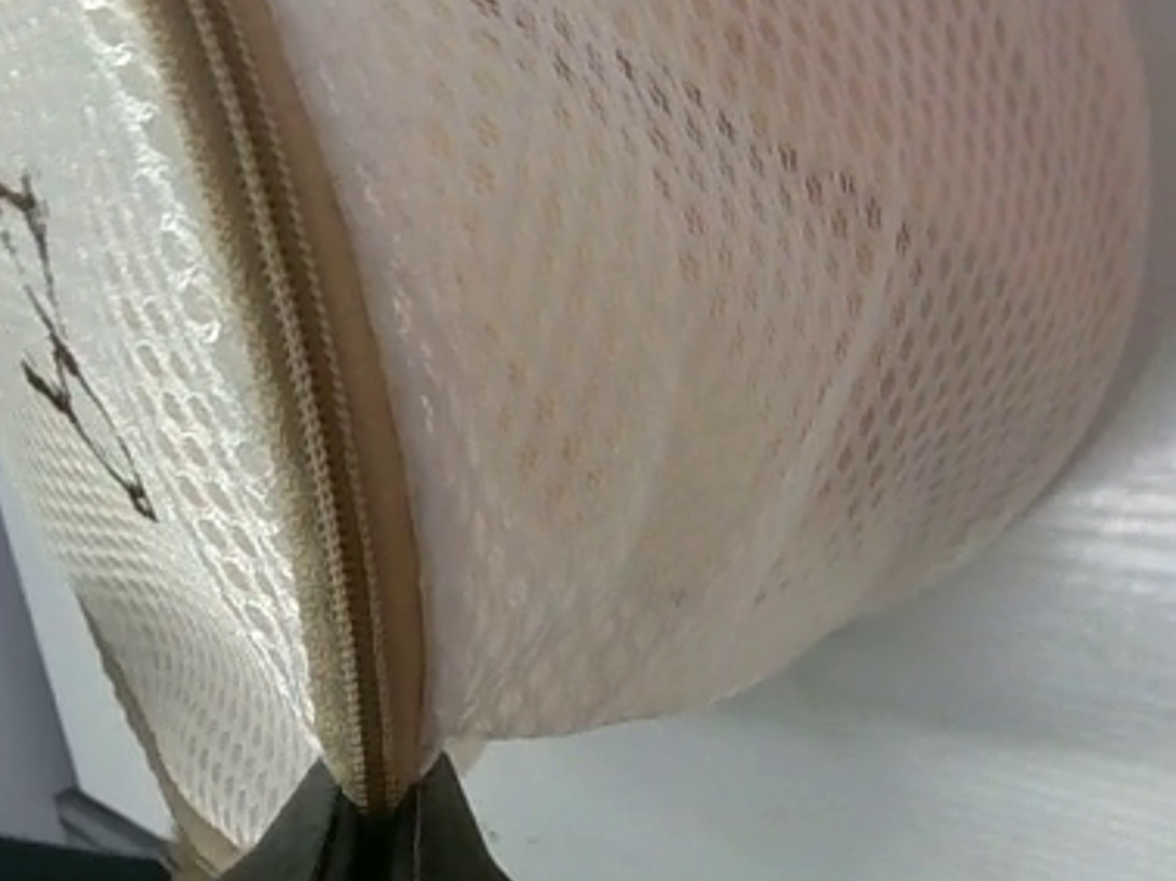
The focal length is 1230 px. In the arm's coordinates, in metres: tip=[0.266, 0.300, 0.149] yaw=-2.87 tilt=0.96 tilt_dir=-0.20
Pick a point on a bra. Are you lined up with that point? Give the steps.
Bra: at (748, 259)
Where the gripper would land if it went straight down: (987, 509)
Error right in the picture ≈ 0.021 m (as if seen from straight overhead; perspective puts the point's pixel left of the landing spot)
Error up in the picture ≈ 0.061 m
Picture right, in the arm's axes = (cos(yaw), sin(yaw)) = (cos(-2.87), sin(-2.87)) = (-0.963, -0.268)
Picture up, in the arm's axes = (-sin(yaw), cos(yaw)) = (0.268, -0.963)
Move = error right × picture right + error up × picture up = 0.021 × (-0.963, -0.268) + 0.061 × (0.268, -0.963) = (-0.004, -0.064) m
Target = tip + move = (0.266, 0.300) + (-0.004, -0.064) = (0.262, 0.236) m
Distance to move = √((-0.004)² + (-0.064)²) = 0.064 m
Lined up (within 0.02 m)? 0.064 ≥ 0.02, so no
